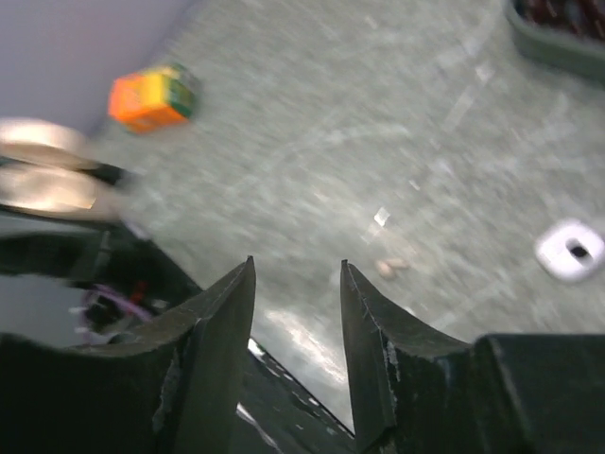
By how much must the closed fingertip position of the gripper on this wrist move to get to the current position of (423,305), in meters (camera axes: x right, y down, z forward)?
(0.124, 0.065, 0.236)

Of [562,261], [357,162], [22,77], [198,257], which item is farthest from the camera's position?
[22,77]

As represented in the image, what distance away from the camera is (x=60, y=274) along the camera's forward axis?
217 mm

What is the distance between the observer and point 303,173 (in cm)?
48.1

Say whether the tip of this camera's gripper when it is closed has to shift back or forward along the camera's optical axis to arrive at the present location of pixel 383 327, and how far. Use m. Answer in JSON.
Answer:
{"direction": "back", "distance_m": 0.067}

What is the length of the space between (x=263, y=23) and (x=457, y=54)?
310 mm

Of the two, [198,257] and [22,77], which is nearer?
[198,257]

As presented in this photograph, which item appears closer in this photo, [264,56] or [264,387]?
[264,387]

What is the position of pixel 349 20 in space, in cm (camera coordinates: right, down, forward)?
(5.8, -29.5, 53.3)

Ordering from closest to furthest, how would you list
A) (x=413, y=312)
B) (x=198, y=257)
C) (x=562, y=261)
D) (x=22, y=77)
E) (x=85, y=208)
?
1. (x=85, y=208)
2. (x=562, y=261)
3. (x=413, y=312)
4. (x=198, y=257)
5. (x=22, y=77)

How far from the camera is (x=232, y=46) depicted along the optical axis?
1.963 ft

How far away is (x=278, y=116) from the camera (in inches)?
20.60

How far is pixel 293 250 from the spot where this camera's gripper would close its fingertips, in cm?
30.6

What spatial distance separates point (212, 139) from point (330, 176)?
202 mm

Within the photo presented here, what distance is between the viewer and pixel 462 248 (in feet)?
1.278

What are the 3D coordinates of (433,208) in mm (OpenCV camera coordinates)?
(138, -18, 412)

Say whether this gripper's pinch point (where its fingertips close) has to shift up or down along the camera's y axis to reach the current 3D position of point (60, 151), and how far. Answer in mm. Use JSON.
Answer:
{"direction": "up", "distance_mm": 50}

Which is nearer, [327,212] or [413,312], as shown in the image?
[413,312]

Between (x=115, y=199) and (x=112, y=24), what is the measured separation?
56.9 cm

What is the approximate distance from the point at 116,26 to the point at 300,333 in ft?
1.892

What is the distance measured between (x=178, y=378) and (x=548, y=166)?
16.92 inches

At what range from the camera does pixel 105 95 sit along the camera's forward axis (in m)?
0.649

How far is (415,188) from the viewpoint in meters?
0.426

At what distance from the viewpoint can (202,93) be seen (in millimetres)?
589

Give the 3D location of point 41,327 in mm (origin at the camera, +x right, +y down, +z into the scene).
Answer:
(-405, 155, 555)

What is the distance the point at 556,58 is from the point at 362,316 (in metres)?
0.432

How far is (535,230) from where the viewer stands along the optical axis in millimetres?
371
